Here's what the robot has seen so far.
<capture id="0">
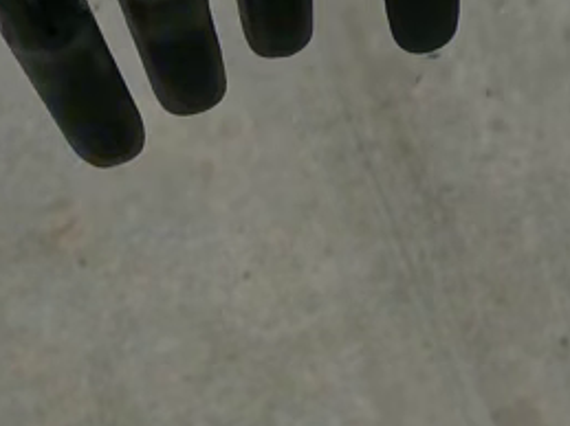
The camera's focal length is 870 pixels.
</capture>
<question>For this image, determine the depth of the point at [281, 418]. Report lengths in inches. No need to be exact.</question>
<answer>28 inches.</answer>
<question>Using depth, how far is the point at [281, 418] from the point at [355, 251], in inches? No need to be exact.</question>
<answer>6 inches.</answer>
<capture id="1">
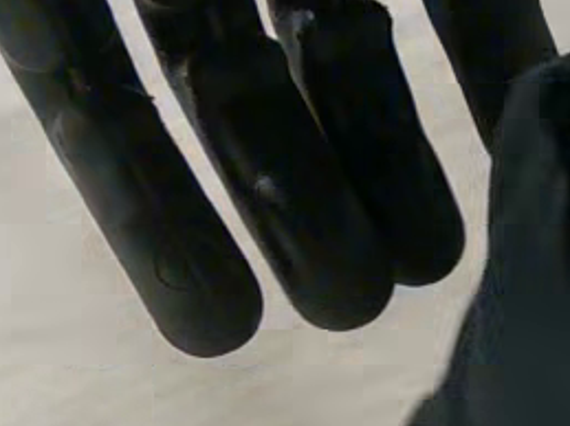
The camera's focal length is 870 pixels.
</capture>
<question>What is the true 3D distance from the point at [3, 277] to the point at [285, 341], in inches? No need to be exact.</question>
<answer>8 inches.</answer>
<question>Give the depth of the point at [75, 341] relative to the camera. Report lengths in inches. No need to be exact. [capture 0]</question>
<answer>27 inches.</answer>
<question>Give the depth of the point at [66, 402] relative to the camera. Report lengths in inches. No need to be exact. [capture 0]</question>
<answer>27 inches.</answer>
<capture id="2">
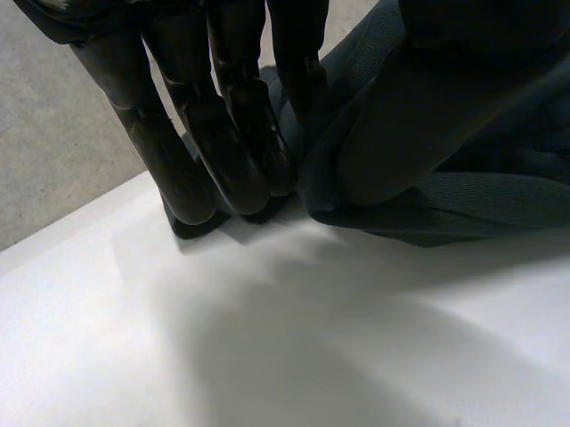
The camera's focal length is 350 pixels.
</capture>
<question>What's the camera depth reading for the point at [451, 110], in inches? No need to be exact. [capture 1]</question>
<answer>29 inches.</answer>
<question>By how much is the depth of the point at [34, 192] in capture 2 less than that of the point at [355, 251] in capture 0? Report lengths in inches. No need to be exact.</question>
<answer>8 inches.</answer>
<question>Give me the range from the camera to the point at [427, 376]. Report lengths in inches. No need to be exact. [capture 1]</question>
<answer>26 inches.</answer>
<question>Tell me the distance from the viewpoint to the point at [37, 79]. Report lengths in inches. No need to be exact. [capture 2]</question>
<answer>20 inches.</answer>
